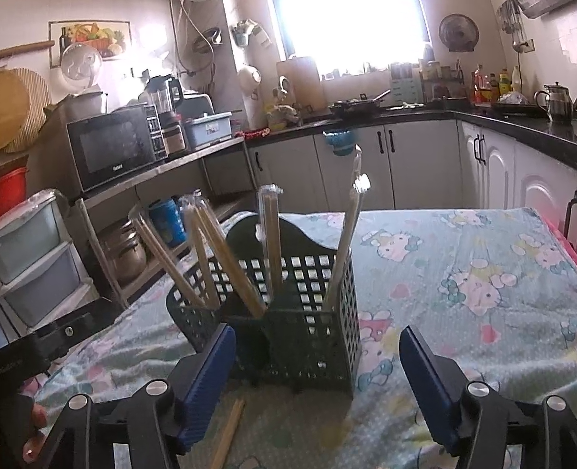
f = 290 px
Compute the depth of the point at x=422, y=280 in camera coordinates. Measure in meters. 0.38 metres or so.
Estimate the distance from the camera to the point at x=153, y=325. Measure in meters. It's about 0.44 metres away.
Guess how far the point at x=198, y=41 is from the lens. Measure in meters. About 1.67 metres.
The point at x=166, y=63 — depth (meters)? Depth: 1.57 metres.
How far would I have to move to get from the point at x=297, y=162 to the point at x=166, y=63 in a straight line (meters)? Around 1.14 metres.
